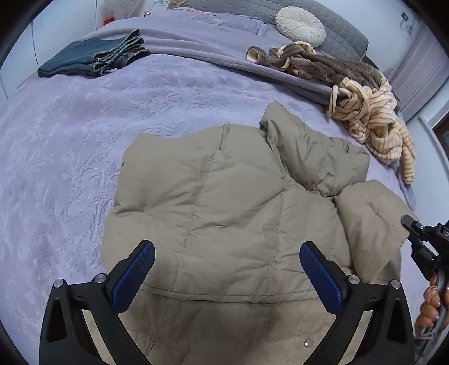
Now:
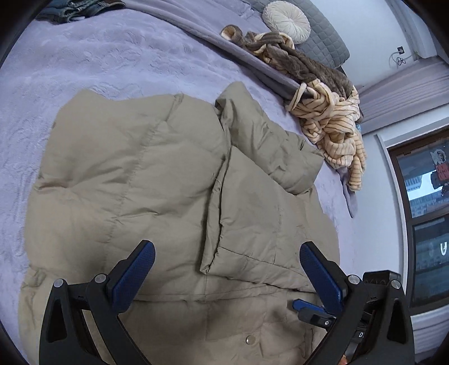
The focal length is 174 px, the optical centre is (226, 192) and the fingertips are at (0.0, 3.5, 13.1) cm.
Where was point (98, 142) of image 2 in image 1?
[165, 174]
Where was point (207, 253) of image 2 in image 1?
[269, 257]
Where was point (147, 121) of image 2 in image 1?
[203, 152]
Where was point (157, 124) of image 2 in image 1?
[213, 154]
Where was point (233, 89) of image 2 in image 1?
[270, 109]
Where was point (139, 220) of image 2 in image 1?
[207, 232]
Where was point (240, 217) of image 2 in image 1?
[297, 223]
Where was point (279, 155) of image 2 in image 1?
[327, 162]
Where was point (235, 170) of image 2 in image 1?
[287, 182]
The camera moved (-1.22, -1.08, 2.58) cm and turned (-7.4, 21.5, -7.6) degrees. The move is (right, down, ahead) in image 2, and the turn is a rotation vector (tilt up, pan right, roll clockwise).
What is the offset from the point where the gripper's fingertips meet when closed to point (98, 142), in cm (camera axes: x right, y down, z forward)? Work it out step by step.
In image 1: (165, 174)
Lens distortion: too large to triangulate
Depth ≈ 11.4 cm
Right of the camera ≈ -11.0 cm
Down from the camera ≈ -4.3 cm
Offset = (right, down, depth) − fingertips = (-11.0, -4.3, 11.4) − (0.0, 3.5, 13.1) = (-11.0, -7.8, -1.7) cm
Would the fingertips close on that exact spot? no
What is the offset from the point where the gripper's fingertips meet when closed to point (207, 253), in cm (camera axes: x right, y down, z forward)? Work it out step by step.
In image 1: (269, 257)
Lens distortion: too large to triangulate
Depth ≈ 15.7 cm
Right of the camera ≈ -1.7 cm
Down from the camera ≈ 5.8 cm
Offset = (right, down, depth) − fingertips = (-1.7, 5.8, 15.7) − (0.0, 3.5, 13.1) = (-1.7, 2.3, 2.6) cm
Would the fingertips close on that exact spot? no
